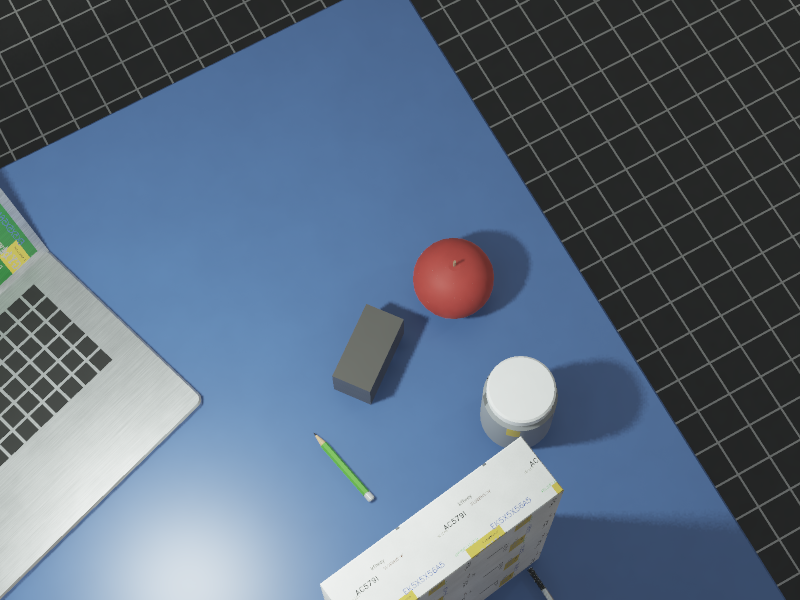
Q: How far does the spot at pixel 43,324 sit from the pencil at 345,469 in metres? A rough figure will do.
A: around 0.3 meters
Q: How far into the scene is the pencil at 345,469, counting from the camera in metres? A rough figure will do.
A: around 1.6 meters
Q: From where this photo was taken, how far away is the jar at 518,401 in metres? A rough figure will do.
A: around 1.6 meters
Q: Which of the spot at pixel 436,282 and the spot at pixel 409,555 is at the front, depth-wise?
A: the spot at pixel 409,555
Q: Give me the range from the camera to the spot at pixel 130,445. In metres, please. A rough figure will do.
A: around 1.6 meters
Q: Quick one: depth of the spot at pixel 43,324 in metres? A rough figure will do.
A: around 1.7 meters
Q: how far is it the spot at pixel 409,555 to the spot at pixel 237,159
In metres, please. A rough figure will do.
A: around 0.6 meters
